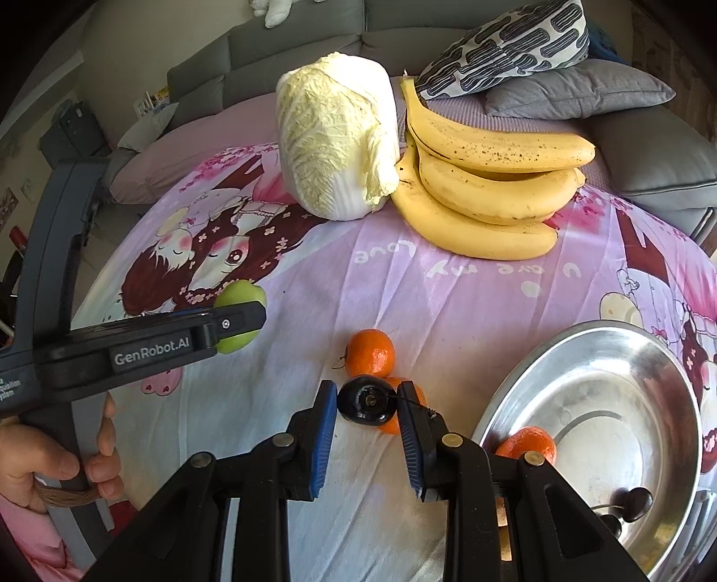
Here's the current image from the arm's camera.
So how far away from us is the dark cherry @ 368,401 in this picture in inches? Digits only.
4.6
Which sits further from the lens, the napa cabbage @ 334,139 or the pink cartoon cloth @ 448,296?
pink cartoon cloth
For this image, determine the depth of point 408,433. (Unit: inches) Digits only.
3.6
